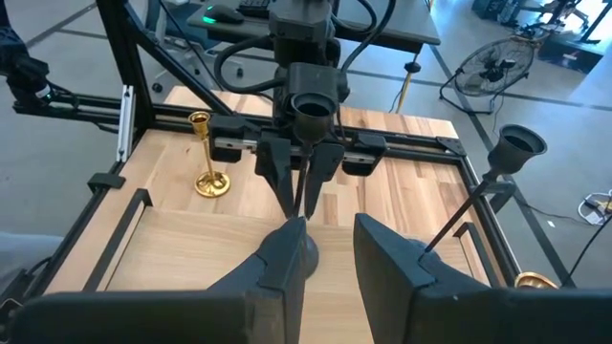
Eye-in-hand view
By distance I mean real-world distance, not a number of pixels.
Between point (356, 223) and point (401, 68), the distance is 299.7cm.
Between point (566, 139) and point (548, 273), the distance is 141.5cm.
Between point (391, 329) and point (214, 166), the distance is 59.5cm.
Along the optical axis, point (566, 139) is offset behind point (94, 212) by 185.9cm.
Between point (391, 329) and point (356, 223), the one lying at greater depth is point (356, 223).
Of point (401, 68) and point (214, 166), the one sitting further away is point (401, 68).
Measured from the camera, point (548, 273) is 153.3cm away.
